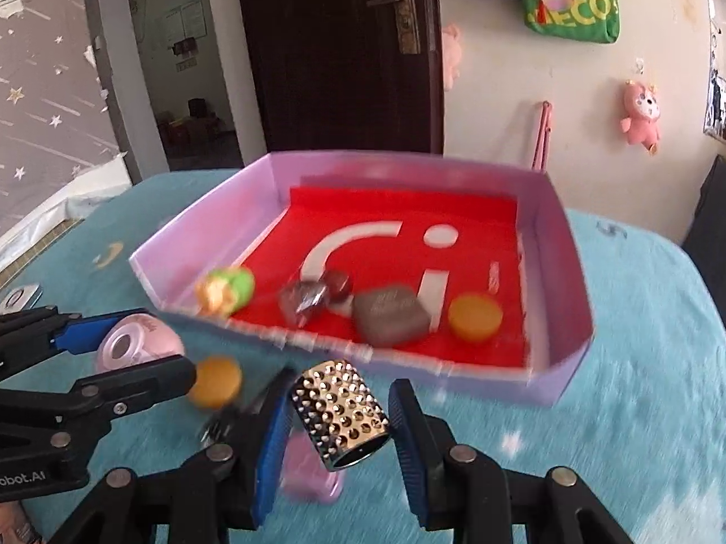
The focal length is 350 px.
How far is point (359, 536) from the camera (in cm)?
14.1
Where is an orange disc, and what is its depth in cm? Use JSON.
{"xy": [473, 317], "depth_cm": 21.5}
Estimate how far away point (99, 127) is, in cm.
58.9
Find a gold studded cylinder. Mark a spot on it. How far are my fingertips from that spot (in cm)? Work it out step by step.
Where the fingertips would meet: pixel (341, 395), depth ≈ 12.9 cm
Gold studded cylinder: pixel (341, 420), depth ≈ 9.6 cm
Ahead = object depth - fingertip depth = 9.6 - 12.9 = -3.3 cm
Right of the fingertips ≈ 0.0 cm
Down from the fingertips ≈ -0.2 cm
Distance = √(ahead² + right² + down²) = √((-3.3)² + 0.0² + (-0.2)²) = 3.3 cm
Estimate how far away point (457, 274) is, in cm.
27.6
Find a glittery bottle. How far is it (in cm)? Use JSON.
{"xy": [304, 298], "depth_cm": 23.9}
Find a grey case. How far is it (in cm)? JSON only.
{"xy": [388, 316], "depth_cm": 22.5}
